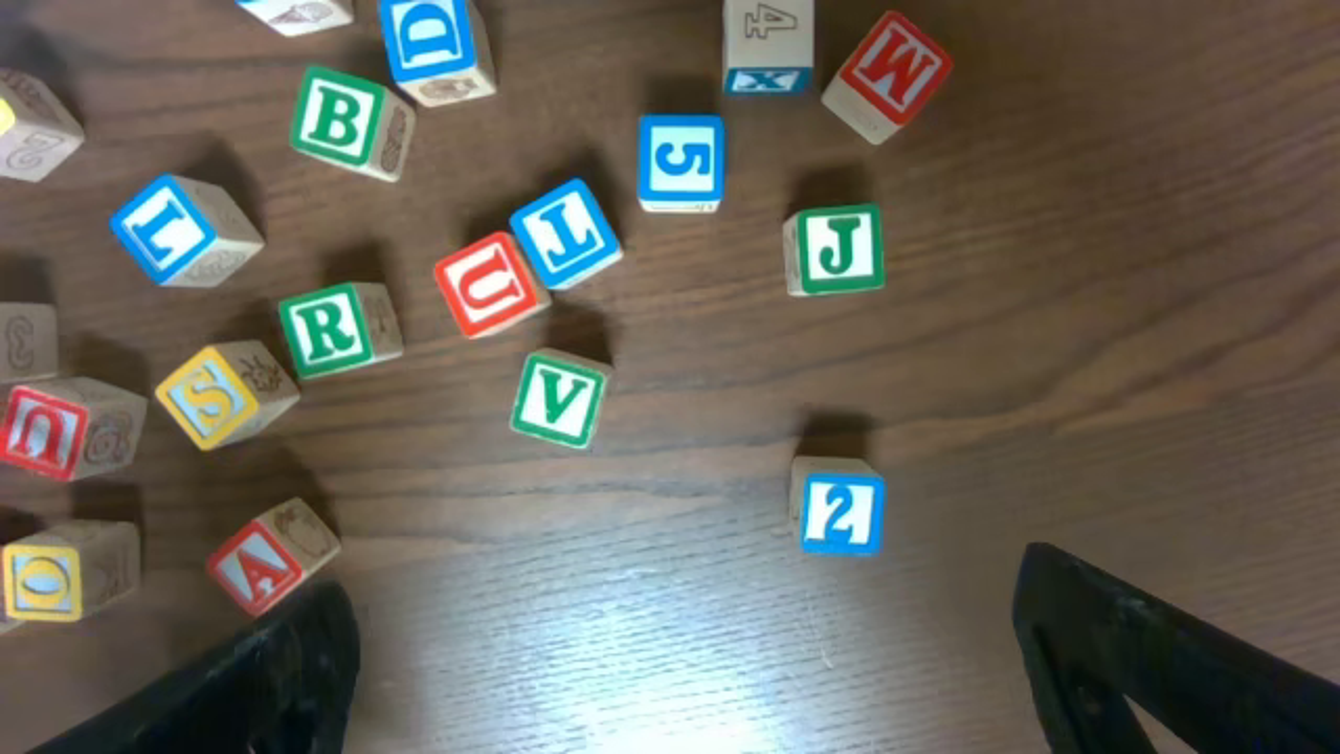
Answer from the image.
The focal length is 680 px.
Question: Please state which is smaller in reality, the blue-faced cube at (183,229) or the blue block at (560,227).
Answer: The blue block

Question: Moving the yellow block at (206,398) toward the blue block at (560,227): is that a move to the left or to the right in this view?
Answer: Right

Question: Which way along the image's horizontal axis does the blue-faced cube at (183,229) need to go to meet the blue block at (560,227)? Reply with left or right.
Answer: Right

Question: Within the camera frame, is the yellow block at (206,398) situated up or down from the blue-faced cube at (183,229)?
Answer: Down

